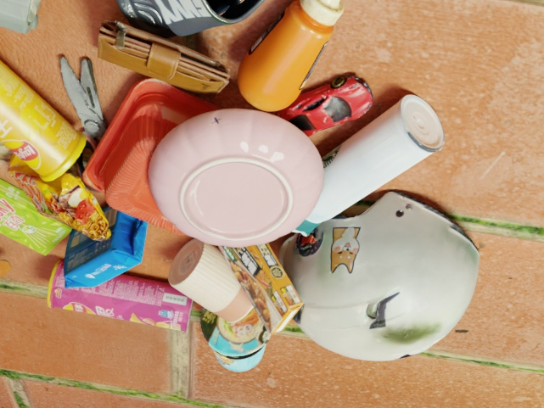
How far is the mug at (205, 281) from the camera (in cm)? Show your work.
Edges: (174, 256), (252, 308)
Real size across the line of sight ≈ 13.2 cm
Size in the image = sqrt((252 - 174)^2 + (308 - 256)^2) = 94 px
Focal length ≈ 780 px
Depth = focal length * real size / size in the image = 780 * 13.2 / 94 = 109.5 cm
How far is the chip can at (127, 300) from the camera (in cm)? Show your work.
Edges: (49, 282), (190, 311)
Real size across the line of sight ≈ 21.6 cm
Size in the image = sqrt((190 - 49)^2 + (311 - 282)^2) = 144 px
Depth = focal length * real size / size in the image = 780 * 21.6 / 144 = 117.0 cm
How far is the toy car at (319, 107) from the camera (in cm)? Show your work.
Edges: (285, 119), (366, 81)
Real size across the line of sight ≈ 9.6 cm
Size in the image = sqrt((366 - 285)^2 + (119 - 81)^2) = 89 px
Depth = focal length * real size / size in the image = 780 * 9.6 / 89 = 84.1 cm
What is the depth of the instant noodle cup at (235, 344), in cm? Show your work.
Edges: (202, 334), (270, 334)
Real size across the line of sight ≈ 10.3 cm
Size in the image = 270 - 202 = 68 px
Depth = focal length * real size / size in the image = 780 * 10.3 / 68 = 118.1 cm
